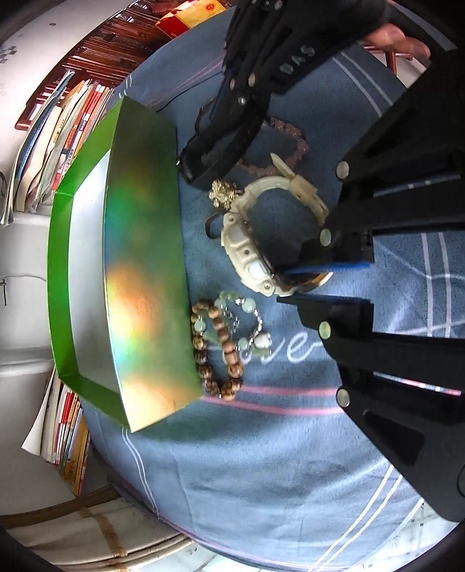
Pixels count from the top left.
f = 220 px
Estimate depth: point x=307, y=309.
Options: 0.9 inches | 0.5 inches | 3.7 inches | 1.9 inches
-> 3.7 inches
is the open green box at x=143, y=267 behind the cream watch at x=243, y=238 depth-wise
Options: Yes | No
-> Yes
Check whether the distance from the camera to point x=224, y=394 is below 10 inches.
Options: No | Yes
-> Yes
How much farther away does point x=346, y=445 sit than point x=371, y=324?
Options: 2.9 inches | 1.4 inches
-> 1.4 inches
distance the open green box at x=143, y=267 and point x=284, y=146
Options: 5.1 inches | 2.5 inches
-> 5.1 inches
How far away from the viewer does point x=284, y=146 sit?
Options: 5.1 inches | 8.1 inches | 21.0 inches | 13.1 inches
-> 5.1 inches
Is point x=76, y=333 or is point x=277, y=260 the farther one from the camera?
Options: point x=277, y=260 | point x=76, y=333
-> point x=76, y=333
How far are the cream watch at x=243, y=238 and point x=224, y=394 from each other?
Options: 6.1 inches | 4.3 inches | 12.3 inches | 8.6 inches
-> 4.3 inches
